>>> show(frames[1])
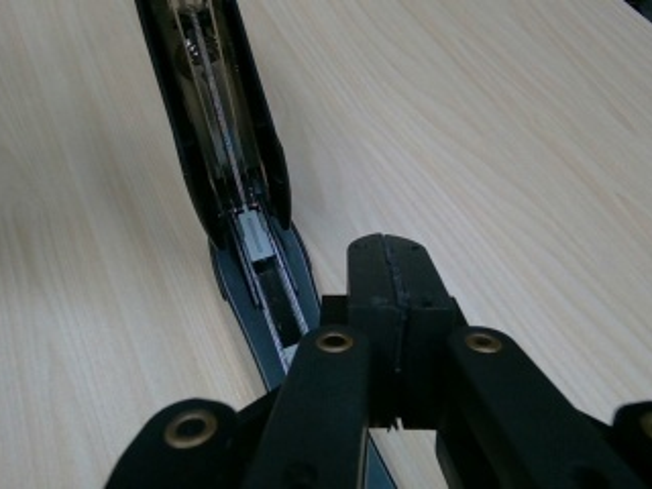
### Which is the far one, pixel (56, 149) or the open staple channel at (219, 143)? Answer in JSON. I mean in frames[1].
{"answer": "pixel (56, 149)"}

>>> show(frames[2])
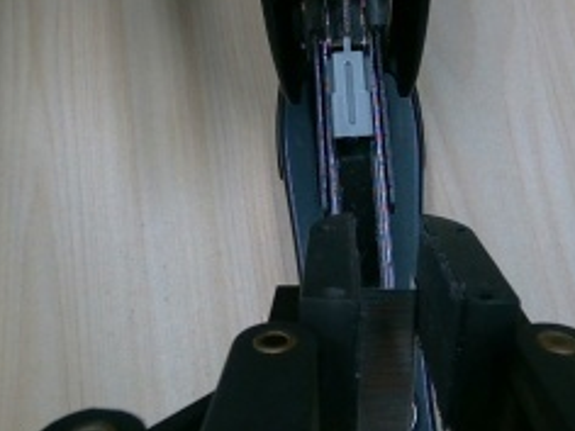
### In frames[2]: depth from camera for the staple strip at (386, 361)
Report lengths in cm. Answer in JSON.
{"answer_cm": 9.9}

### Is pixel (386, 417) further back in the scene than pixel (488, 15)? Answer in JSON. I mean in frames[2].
{"answer": false}

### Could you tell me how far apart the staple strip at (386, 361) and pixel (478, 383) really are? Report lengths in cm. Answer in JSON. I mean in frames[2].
{"answer_cm": 2.7}

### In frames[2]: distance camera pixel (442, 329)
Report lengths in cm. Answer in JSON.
{"answer_cm": 8.1}

